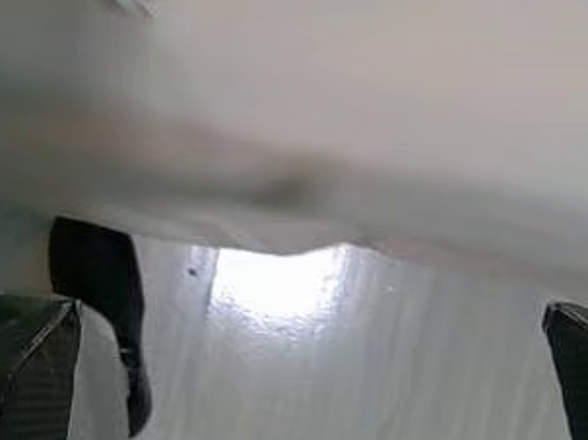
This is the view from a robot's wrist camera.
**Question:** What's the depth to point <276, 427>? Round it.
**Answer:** Approximately 61 cm.

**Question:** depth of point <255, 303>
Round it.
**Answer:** Approximately 62 cm.

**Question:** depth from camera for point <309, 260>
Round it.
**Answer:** Approximately 63 cm.

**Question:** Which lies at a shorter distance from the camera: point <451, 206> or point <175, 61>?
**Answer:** Point <175, 61>.

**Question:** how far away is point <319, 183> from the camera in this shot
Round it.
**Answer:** Approximately 23 cm.

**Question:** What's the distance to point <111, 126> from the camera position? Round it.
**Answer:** Approximately 21 cm.

